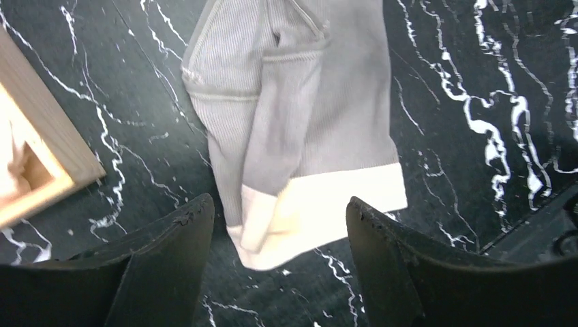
[request] How far ahead of your fingertips is the garment at pixel column 287, row 71, counting only the way the gripper faces?
[reply] 10.6 cm
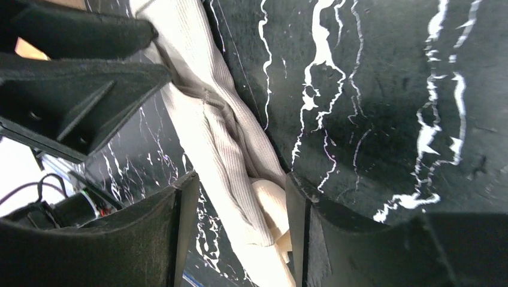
[request] How far ahead of your fingertips is the garment at pixel column 224, row 143, counting only the way the gripper faces?
[reply] 3.5 cm
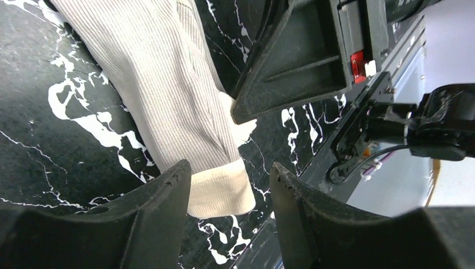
[request] How far ahead of your fingertips is the ribbed cloth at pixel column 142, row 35, counting only the way the gripper faces?
[reply] 4.7 cm
